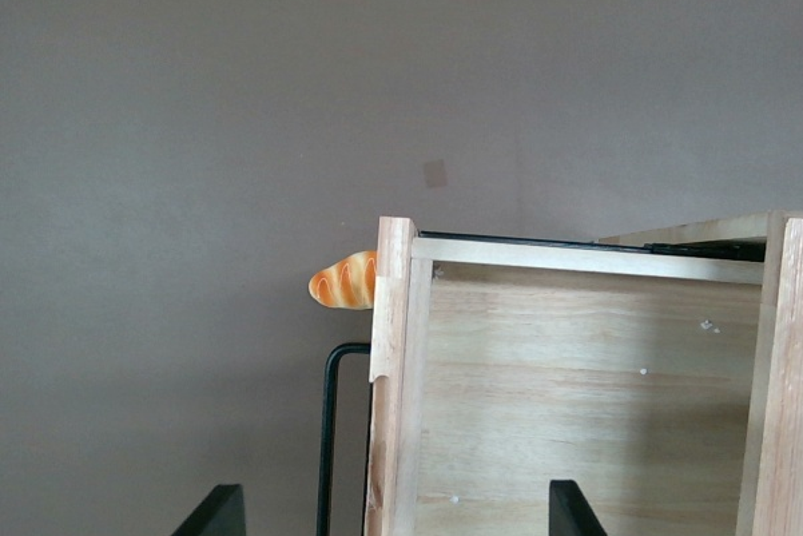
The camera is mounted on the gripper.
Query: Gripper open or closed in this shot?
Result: The gripper is open, with its two fingers well apart.
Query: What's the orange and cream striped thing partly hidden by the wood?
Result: Looks like a toy bread roll
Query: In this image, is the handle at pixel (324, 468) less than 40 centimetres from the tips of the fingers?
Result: Yes
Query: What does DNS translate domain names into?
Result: IP addresses
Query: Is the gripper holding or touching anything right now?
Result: No, nothing
